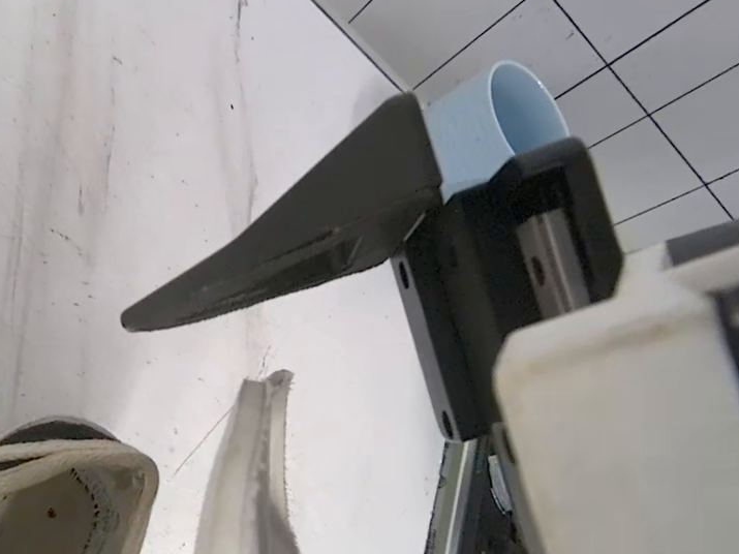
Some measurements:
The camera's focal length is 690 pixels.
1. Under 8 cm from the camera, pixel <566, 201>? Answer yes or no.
no
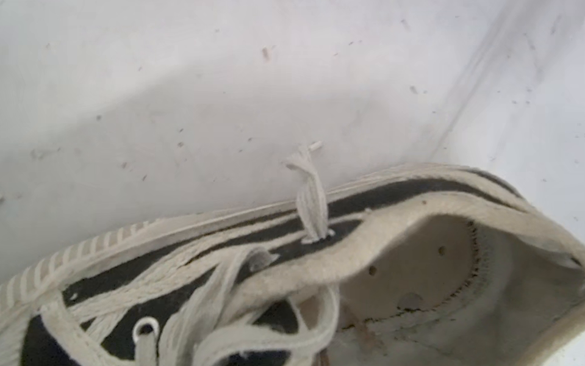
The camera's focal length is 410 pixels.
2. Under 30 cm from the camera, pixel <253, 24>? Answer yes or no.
yes
